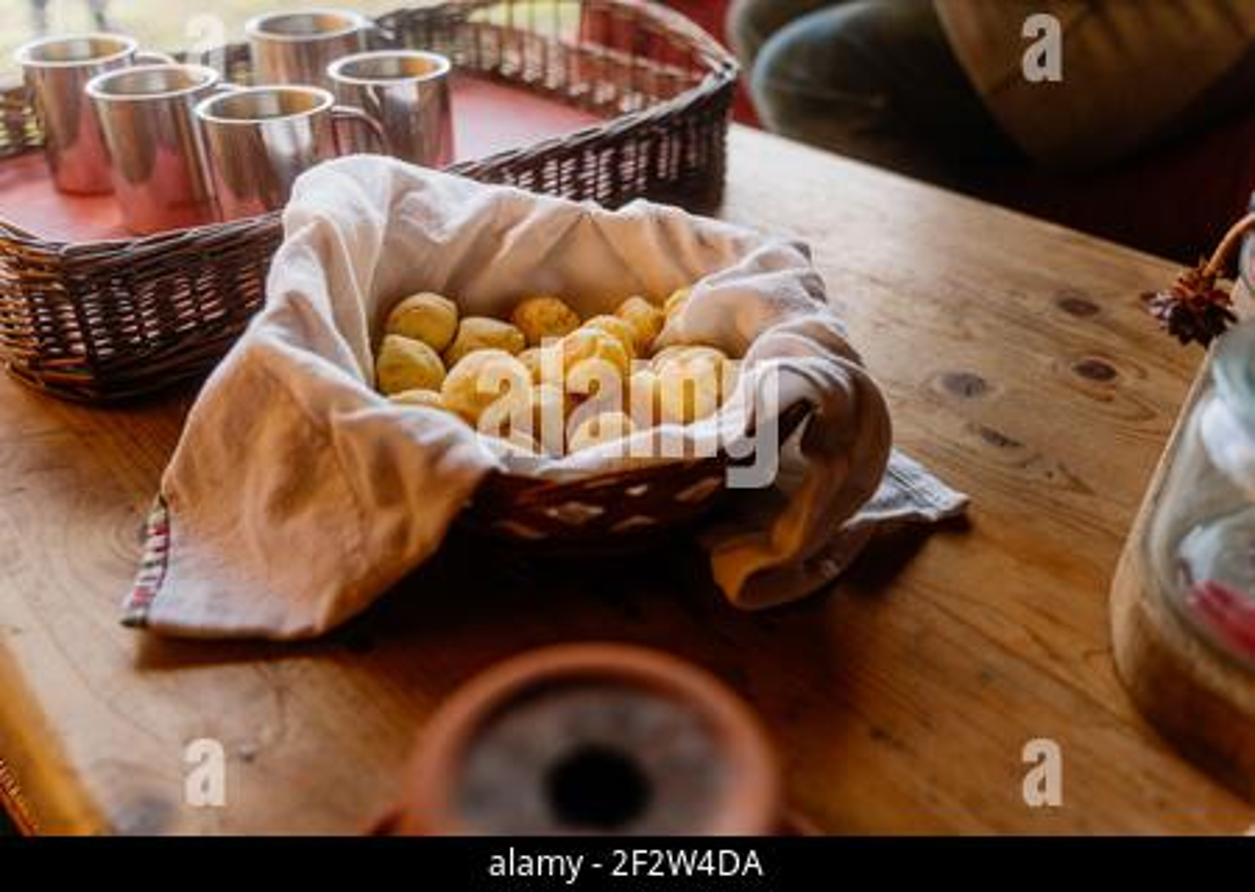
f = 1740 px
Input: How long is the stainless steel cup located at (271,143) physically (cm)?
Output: 11 cm.
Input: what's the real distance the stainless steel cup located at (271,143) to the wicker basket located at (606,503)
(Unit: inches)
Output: 17 in.
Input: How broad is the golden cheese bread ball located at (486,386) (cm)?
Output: 5 cm.
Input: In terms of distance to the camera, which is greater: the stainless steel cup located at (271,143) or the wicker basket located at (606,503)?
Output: The stainless steel cup.
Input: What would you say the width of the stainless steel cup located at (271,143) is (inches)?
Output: 3 in.
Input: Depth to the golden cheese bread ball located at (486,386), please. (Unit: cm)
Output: 91 cm.
